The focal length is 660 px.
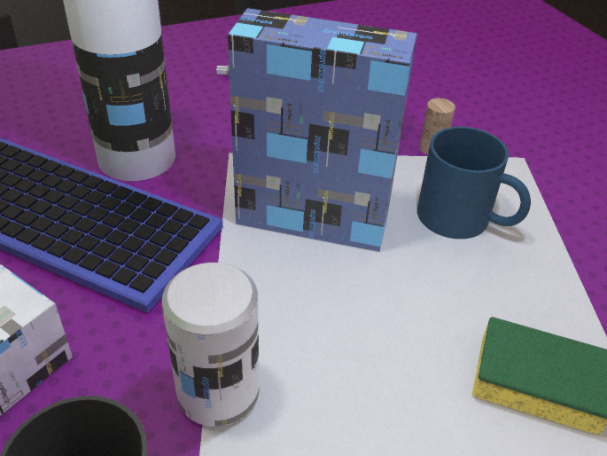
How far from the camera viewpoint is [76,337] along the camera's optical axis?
57.5 cm

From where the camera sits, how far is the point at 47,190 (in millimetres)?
692

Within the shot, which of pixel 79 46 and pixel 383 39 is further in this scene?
pixel 79 46

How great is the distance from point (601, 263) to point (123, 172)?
0.516 m

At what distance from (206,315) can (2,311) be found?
0.576 feet

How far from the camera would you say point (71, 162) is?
0.756 metres

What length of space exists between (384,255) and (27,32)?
237.6cm

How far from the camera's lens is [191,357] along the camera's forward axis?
0.455 metres

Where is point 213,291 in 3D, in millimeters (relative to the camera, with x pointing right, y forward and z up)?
(-63, 457, -44)

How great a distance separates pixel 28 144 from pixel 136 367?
14.22 inches

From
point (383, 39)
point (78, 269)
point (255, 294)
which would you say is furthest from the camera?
point (78, 269)

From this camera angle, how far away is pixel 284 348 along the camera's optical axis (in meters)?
0.574

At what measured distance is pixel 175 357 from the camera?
470mm

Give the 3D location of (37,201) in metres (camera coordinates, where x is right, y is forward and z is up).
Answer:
(-0.272, 0.678, 0.027)

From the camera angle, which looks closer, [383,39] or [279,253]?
[383,39]

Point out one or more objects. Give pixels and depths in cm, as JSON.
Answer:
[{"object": "keyboard", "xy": [77, 220], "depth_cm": 66.0}, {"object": "cylinder", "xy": [436, 120], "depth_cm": 75.8}, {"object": "sponge", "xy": [546, 375], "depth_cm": 52.7}, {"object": "box", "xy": [316, 124], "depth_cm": 58.2}]

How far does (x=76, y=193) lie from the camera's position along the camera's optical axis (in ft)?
2.262

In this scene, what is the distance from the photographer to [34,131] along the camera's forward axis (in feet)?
2.617
